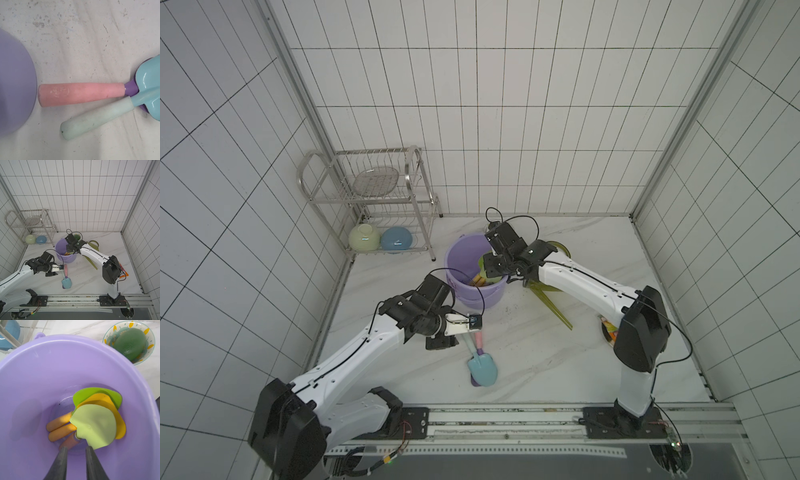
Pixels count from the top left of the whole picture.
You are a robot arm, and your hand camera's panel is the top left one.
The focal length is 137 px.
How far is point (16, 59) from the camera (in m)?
0.160
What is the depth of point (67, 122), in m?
0.177
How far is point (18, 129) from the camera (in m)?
0.214
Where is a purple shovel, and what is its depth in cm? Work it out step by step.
Position in the image: (81, 93)
Opposite edges: (37, 96), (137, 86)
Apparent span = sqrt((137 - 37)^2 + (96 - 86)^2) = 100 px
True span ≈ 11.4 cm
Depth = focal length * true span / apparent span = 137 * 11.4 / 100 = 15.6 cm
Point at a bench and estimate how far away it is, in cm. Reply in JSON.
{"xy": [108, 30], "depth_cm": 18.7}
